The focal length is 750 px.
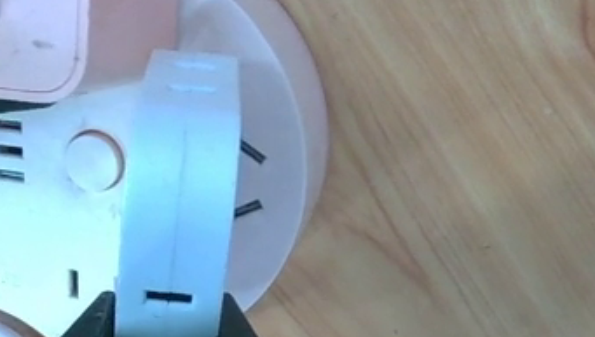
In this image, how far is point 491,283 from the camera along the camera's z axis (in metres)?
0.193

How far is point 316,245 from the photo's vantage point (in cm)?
19.9

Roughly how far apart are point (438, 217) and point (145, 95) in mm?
98

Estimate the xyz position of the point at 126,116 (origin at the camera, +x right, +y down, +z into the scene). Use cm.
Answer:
(-3.8, -1.2, 16.5)

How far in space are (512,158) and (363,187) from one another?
1.38 inches

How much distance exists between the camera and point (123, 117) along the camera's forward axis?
0.543 feet

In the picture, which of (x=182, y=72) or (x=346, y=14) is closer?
(x=182, y=72)

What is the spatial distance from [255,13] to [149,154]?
0.216ft

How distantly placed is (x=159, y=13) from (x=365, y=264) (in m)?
0.089

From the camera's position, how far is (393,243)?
0.639ft

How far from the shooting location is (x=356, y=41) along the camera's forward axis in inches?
7.17

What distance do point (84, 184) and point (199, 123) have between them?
0.071m

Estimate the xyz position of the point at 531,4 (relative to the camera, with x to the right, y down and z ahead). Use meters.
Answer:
(0.050, -0.035, 0.173)

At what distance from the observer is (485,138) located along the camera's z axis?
18.3 centimetres

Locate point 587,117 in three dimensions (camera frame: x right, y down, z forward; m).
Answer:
(0.064, -0.011, 0.178)

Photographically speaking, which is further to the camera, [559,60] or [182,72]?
[559,60]

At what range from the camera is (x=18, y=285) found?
0.186m

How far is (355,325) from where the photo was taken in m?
0.203

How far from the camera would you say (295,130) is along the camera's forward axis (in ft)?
0.540

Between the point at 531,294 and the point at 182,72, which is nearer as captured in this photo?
the point at 182,72
